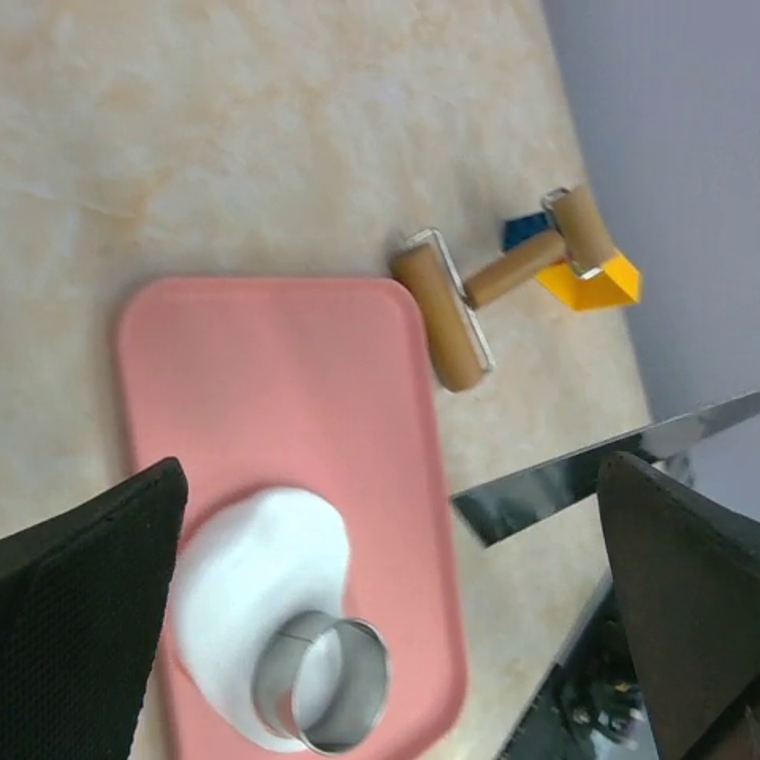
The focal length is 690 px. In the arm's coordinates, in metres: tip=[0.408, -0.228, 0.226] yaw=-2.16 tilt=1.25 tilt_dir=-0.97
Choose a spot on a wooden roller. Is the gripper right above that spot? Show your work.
Wooden roller: pixel (415, 268)
Where the gripper would land: (26, 495)
Offset right in the picture ≈ 0.222 m
Offset up in the picture ≈ 0.158 m
Picture right, in the arm's axes = (cos(yaw), sin(yaw)) = (cos(-2.16), sin(-2.16)) = (-0.556, -0.831)
Picture up, in the arm's axes = (-sin(yaw), cos(yaw)) = (0.831, -0.556)
Move = offset right × picture right + offset up × picture up = 0.222 × (-0.556, -0.831) + 0.158 × (0.831, -0.556) = (0.008, -0.272) m
Target = tip + move = (0.408, -0.228) + (0.008, -0.272) = (0.416, -0.500) m
Length of the move = √(0.008² + (-0.272)²) = 0.272 m
Lined up (within 0.02 m)? 0.272 ≥ 0.02, so no
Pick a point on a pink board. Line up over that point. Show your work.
Pink board: pixel (274, 371)
Where the gripper would land: (26, 495)
Offset right in the picture ≈ 0.123 m
Offset up in the picture ≈ 0.074 m
Picture right, in the arm's axes = (cos(yaw), sin(yaw)) = (cos(-2.16), sin(-2.16)) = (-0.556, -0.831)
Picture up, in the arm's axes = (-sin(yaw), cos(yaw)) = (0.831, -0.556)
Move = offset right × picture right + offset up × picture up = 0.123 × (-0.556, -0.831) + 0.074 × (0.831, -0.556) = (-0.007, -0.143) m
Target = tip + move = (0.408, -0.228) + (-0.007, -0.143) = (0.401, -0.371) m
Length of the move = √((-0.007)² + (-0.143)²) = 0.143 m
Lined up already (within 0.02 m)? 0.143 ≥ 0.02, so no
